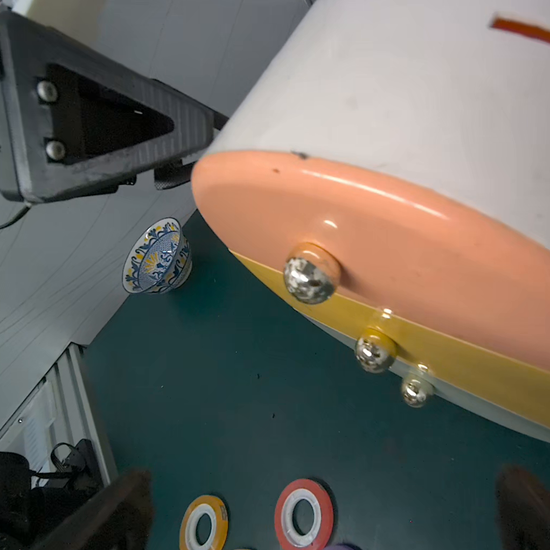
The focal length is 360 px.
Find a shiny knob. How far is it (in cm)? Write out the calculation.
Location: (309, 271)
Endpoints: (287, 259), (334, 290)
Size in pixels = sqrt((334 - 287)^2 + (290 - 259)^2) = 56 px
Actual size: about 1.8 cm
Depth = focal length * actual size / size in pixels = 360 * 1.8 / 56 = 11.6 cm
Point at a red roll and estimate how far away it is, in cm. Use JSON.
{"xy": [305, 545], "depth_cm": 30.0}
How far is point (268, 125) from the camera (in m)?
0.103
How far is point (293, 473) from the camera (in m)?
0.336
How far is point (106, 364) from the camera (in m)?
0.563
